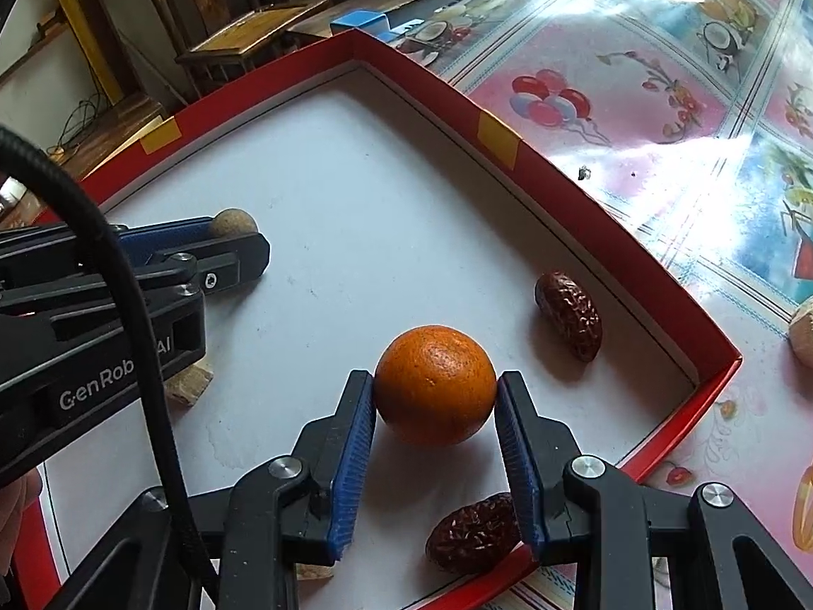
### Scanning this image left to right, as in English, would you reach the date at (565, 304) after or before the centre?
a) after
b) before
a

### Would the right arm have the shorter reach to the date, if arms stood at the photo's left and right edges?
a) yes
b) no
a

